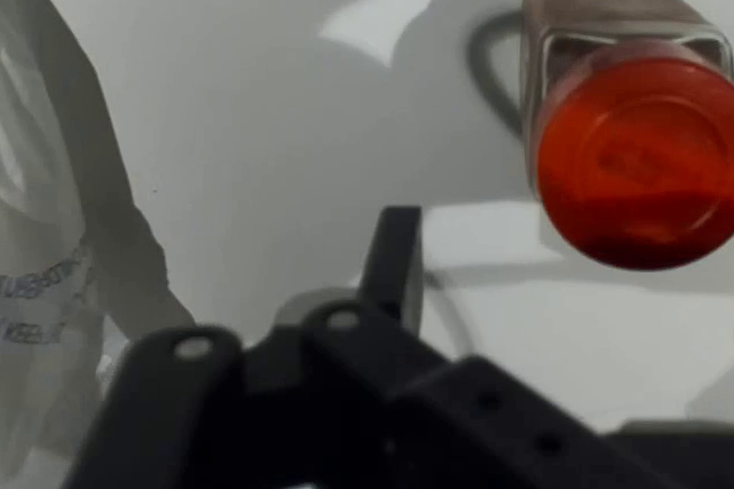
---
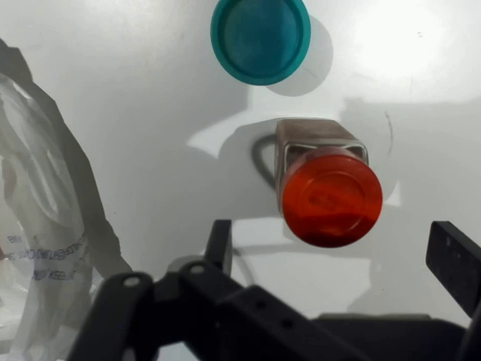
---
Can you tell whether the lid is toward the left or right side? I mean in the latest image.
right
